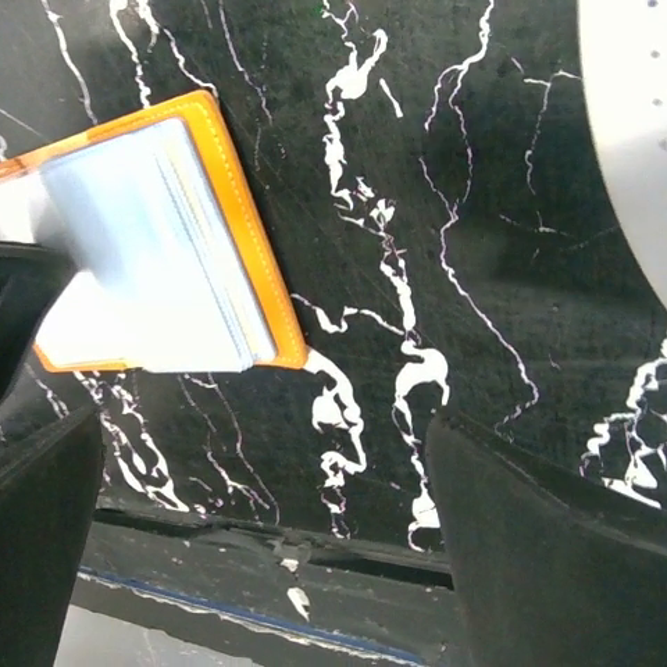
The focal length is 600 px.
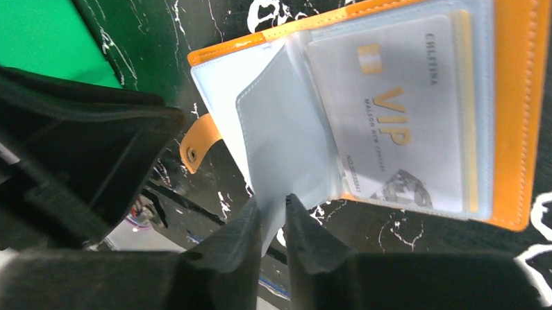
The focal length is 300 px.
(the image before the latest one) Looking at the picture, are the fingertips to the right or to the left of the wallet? right
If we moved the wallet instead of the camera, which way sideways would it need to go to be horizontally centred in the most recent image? left
